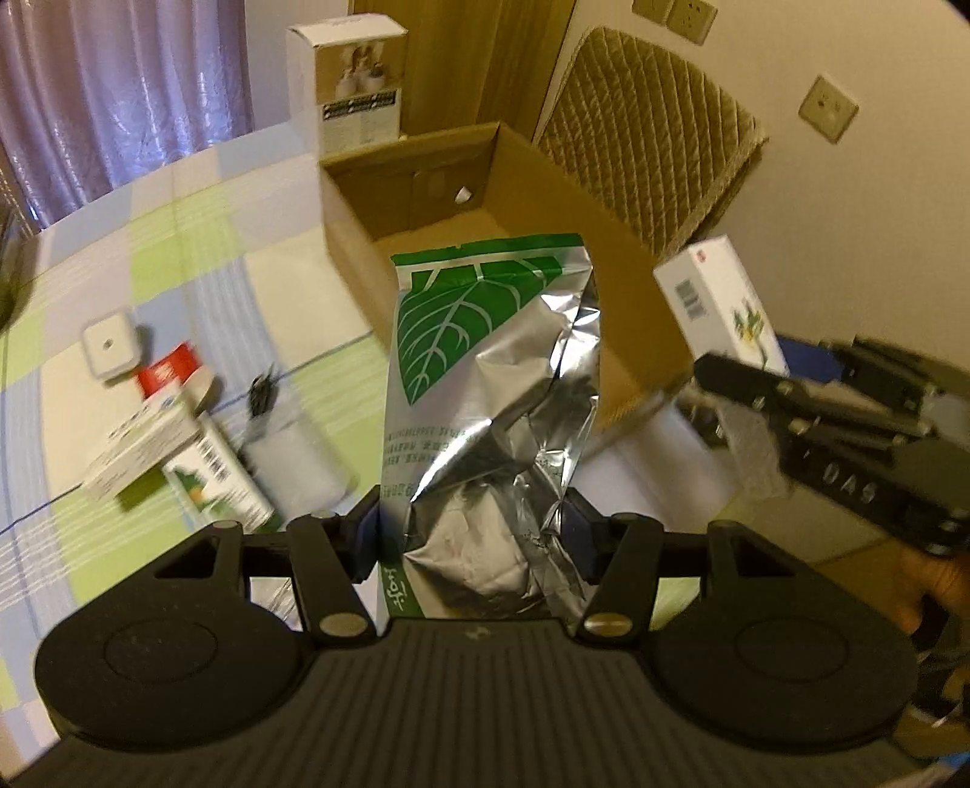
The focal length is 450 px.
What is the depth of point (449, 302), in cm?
13.3
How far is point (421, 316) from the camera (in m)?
0.134
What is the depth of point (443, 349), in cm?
12.8
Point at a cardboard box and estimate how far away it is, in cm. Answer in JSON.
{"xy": [345, 64], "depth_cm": 44.7}
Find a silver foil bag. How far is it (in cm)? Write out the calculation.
Position in the image: (493, 381)
Edge pixels: (385, 422), (589, 430)
Size in pixels = √((589 − 385)² + (430 − 422)²) = 204 px
Physical size ≈ 5.9 cm
Distance from the camera = focal length × physical size / size in pixels = 450 × 5.9 / 204 = 13.0 cm
